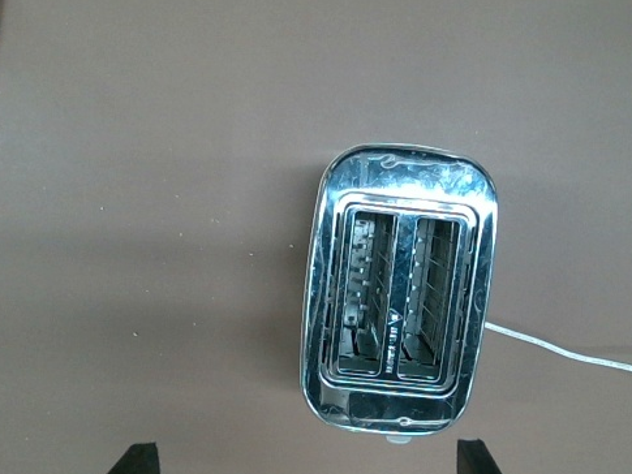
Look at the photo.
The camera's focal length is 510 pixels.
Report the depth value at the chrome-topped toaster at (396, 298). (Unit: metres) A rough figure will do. 0.42 metres.
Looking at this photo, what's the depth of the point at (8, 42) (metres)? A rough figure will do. 0.59 metres.
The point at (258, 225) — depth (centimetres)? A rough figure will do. 60 centimetres.
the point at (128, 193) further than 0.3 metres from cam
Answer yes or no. Yes.
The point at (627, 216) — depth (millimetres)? 580 millimetres.
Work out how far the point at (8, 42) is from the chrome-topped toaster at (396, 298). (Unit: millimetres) 521 millimetres.
